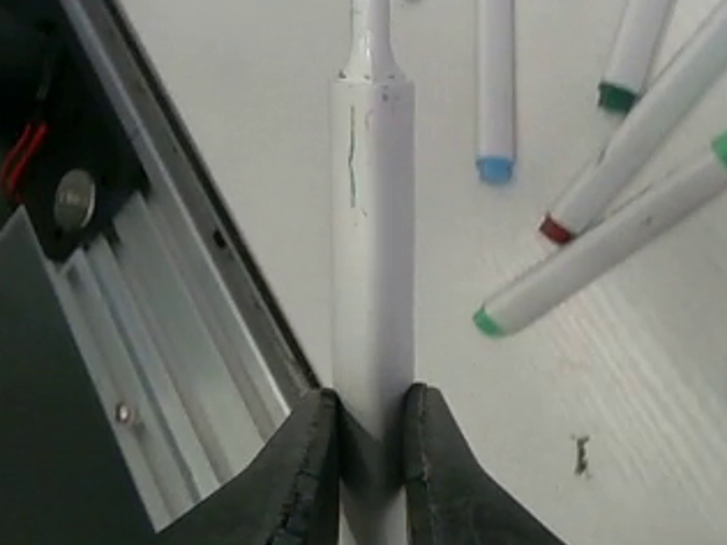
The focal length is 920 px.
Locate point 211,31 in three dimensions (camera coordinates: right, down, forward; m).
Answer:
(-0.066, -0.105, 0.402)

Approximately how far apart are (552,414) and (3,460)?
0.297 meters

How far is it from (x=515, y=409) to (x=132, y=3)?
10.84 inches

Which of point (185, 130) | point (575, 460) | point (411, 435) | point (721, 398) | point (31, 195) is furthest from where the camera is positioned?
point (31, 195)

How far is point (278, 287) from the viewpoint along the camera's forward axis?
14.14 inches

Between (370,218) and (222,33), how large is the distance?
0.953 feet

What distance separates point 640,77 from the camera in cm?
27.8

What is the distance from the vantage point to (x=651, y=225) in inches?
10.61

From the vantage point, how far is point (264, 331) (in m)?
0.362

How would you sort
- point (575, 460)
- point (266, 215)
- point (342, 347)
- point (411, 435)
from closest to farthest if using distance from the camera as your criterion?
point (411, 435) < point (342, 347) < point (575, 460) < point (266, 215)

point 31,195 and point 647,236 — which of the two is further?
point 31,195

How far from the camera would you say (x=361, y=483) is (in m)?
0.140

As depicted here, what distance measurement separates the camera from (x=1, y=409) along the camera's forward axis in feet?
1.516

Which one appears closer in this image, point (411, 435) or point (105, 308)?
point (411, 435)

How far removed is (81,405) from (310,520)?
0.355m

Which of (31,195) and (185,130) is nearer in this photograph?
(185,130)

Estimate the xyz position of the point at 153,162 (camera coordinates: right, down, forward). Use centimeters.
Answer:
(-9.3, -4.9, 41.2)

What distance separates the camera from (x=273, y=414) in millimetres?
352

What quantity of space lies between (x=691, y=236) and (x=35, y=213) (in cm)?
32.0

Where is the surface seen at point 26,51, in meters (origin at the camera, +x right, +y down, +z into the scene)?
(-0.159, -0.104, 0.440)

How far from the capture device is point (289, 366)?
0.353 meters

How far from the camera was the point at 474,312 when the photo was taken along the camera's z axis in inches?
12.04

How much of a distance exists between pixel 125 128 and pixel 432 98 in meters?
0.166
